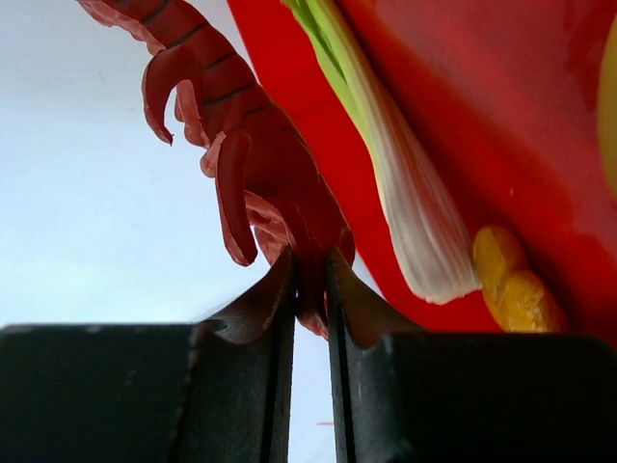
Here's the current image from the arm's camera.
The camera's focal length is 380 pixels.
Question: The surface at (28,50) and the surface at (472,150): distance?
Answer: Roughly 405 millimetres.

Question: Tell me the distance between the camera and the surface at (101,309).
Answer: Roughly 702 millimetres.

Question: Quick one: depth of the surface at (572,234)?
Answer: Roughly 165 millimetres.

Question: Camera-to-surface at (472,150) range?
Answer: Roughly 210 millimetres.

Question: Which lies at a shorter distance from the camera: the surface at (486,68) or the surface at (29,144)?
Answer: The surface at (486,68).

